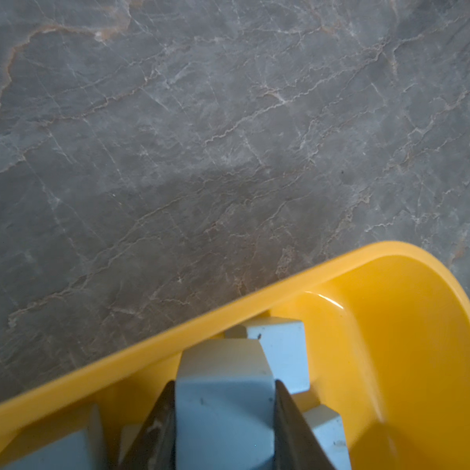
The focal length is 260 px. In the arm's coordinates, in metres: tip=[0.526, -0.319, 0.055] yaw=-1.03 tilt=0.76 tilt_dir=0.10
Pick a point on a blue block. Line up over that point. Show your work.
Blue block: at (223, 406)
Going straight down, the gripper lands at: (224, 385)
Error right in the image ≈ -0.006 m
Error up in the image ≈ -0.001 m
Image right, in the arm's axes = (cos(yaw), sin(yaw)) = (cos(-1.03), sin(-1.03)) = (0.515, -0.857)
Image up, in the arm's axes = (-sin(yaw), cos(yaw)) = (0.857, 0.515)
Move = error right × image right + error up × image up = -0.006 × (0.515, -0.857) + (-0.001) × (0.857, 0.515) = (-0.004, 0.005) m
Target = tip + move = (0.526, -0.319) + (-0.004, 0.005) = (0.522, -0.314) m
Length of the move = √((-0.004)² + 0.005²) = 0.006 m
Lined up before the move (within 0.02 m)? 0.006 < 0.02, so yes
